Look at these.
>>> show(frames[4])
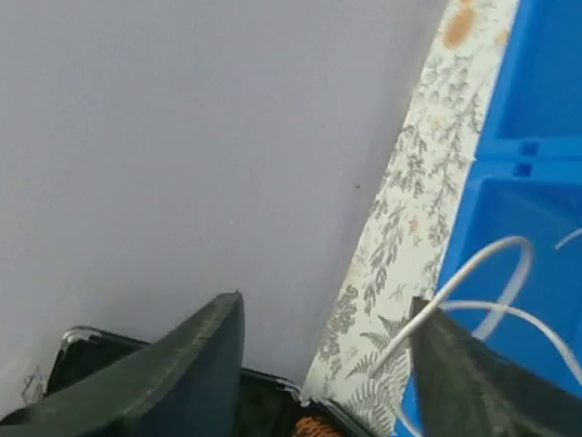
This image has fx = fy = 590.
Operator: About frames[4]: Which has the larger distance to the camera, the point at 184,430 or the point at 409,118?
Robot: point at 409,118
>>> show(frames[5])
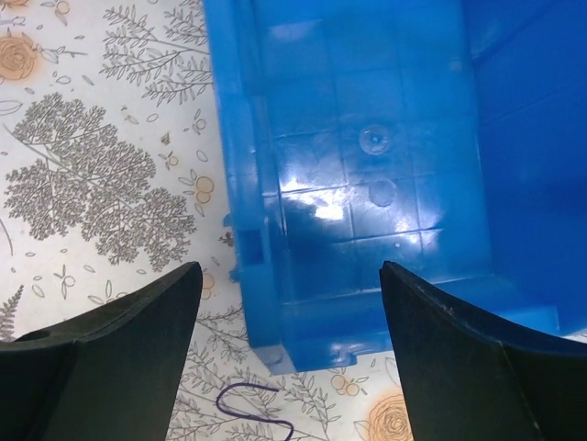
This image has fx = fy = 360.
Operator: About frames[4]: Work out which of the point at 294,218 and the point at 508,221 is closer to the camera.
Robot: point at 508,221
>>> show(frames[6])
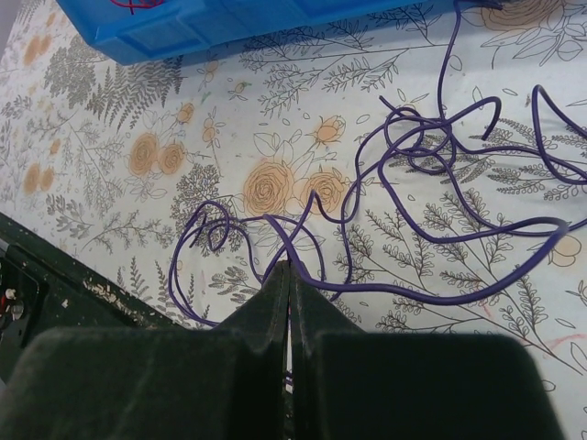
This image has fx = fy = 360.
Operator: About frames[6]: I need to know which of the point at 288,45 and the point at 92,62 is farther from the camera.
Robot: point at 92,62
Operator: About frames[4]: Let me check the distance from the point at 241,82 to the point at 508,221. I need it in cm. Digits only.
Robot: 30.0
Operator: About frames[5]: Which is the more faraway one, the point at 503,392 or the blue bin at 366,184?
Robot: blue bin at 366,184
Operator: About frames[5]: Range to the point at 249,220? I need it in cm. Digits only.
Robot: 11.3
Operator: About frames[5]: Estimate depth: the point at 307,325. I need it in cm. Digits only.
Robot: 21.1
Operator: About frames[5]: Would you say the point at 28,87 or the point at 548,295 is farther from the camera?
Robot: point at 28,87
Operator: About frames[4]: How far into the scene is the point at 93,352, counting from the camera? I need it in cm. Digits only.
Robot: 48.3
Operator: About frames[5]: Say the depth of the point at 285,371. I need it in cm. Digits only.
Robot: 16.6
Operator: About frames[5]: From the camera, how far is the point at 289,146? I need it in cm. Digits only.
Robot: 22.1
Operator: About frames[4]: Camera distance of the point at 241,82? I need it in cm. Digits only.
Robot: 52.9
